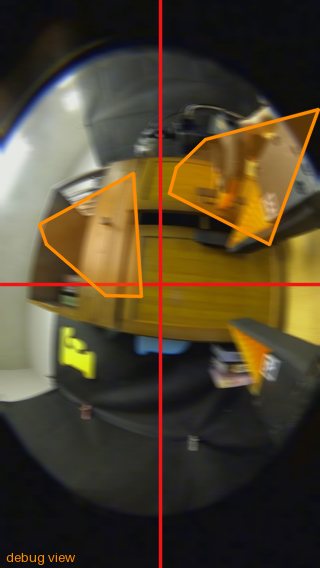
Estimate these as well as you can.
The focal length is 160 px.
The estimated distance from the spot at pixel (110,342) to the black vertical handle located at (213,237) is 78.1 cm.
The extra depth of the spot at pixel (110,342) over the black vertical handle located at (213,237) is 45.6 cm.
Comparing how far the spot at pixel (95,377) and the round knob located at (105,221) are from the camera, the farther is the spot at pixel (95,377).
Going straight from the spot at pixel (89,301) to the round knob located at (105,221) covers 22.2 cm.
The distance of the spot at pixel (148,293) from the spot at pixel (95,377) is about 77.0 cm.
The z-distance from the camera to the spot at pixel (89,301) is 37.7 cm.
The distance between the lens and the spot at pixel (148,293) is 35.5 cm.
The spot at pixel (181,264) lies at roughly 35.6 cm from the camera.
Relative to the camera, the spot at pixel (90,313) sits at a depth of 37.2 cm.
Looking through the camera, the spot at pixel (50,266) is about 60.5 cm away.
